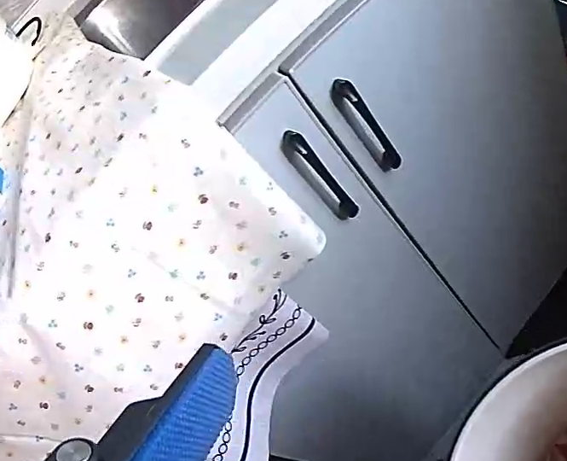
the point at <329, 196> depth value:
49 centimetres
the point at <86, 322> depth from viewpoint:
37 centimetres
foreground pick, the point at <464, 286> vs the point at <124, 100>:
the point at <124, 100>
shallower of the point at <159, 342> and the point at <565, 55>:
the point at <159, 342>
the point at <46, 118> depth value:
45 centimetres
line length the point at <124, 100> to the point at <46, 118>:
12 centimetres
